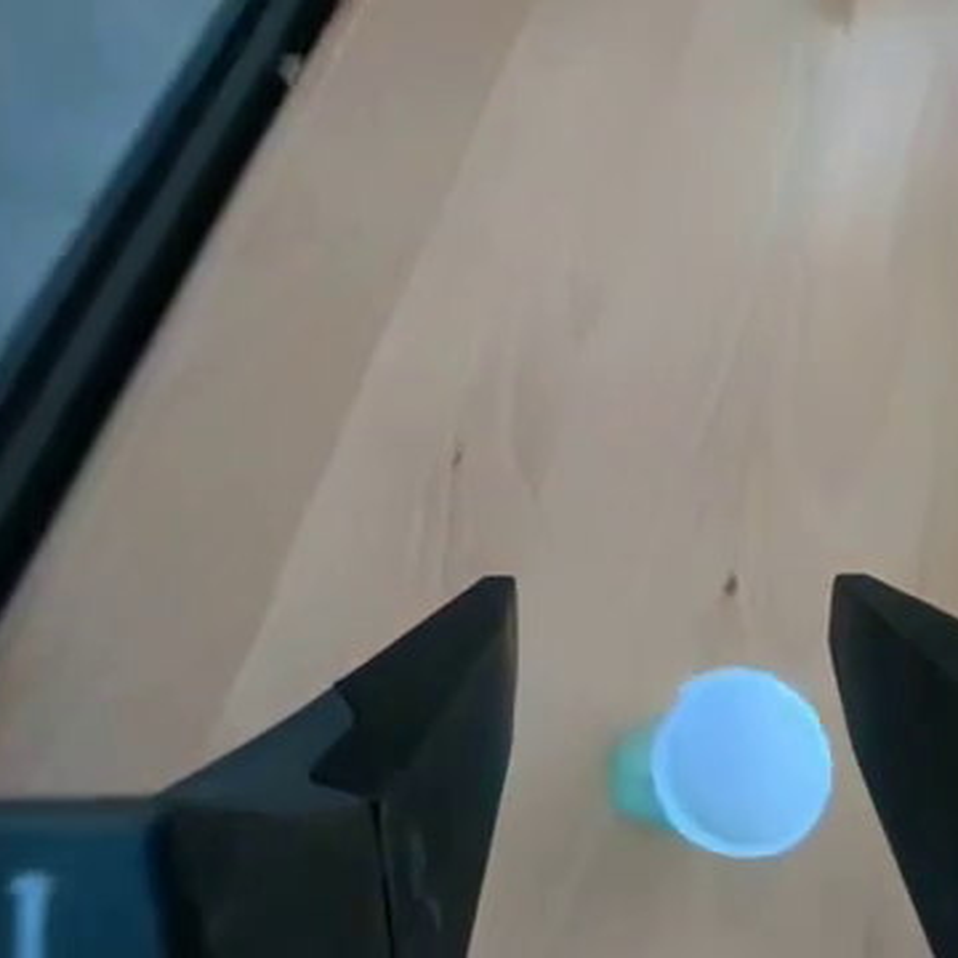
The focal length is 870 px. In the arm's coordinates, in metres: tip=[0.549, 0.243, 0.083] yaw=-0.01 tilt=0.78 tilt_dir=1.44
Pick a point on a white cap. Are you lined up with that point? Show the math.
White cap: pixel (741, 759)
Spot straight below the gripper: (607, 723)
Gap right in the image ≈ 0.012 m
Gap up in the image ≈ -0.014 m
Image right, in the arm's axes = (cos(yaw), sin(yaw)) = (cos(-0.01), sin(-0.01)) = (1.000, -0.010)
Image up, in the arm's axes = (-sin(yaw), cos(yaw)) = (0.010, 1.000)
Move = gap right * image right + gap up * image up = 0.012 * (1.000, -0.010) + (-0.014) * (0.010, 1.000) = (0.012, -0.014) m
Target = tip + move = (0.549, 0.243) + (0.012, -0.014) = (0.561, 0.229) m
Distance to move = sqrt(0.012^2 + (-0.014)^2) = 0.018 m
Lined up (within 0.02 m)? 0.018 < 0.02, so yes
